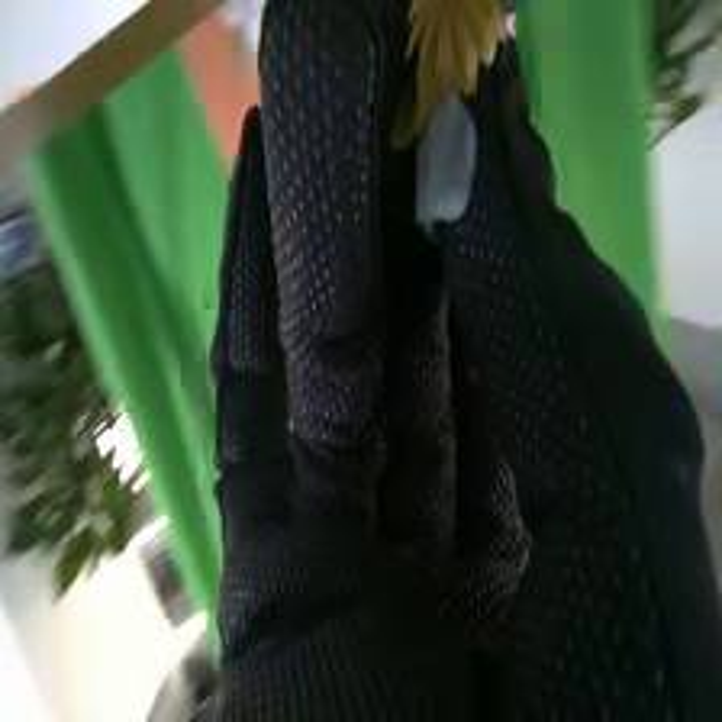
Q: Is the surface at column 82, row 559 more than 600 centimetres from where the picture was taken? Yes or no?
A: no
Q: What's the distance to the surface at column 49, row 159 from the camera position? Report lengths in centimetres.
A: 116.4 centimetres
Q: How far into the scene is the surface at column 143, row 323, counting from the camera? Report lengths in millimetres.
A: 1343 millimetres
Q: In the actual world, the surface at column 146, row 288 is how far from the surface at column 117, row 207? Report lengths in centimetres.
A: 18.3 centimetres
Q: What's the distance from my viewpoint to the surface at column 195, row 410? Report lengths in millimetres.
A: 1418 millimetres
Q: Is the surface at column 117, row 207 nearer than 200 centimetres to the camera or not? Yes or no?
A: yes
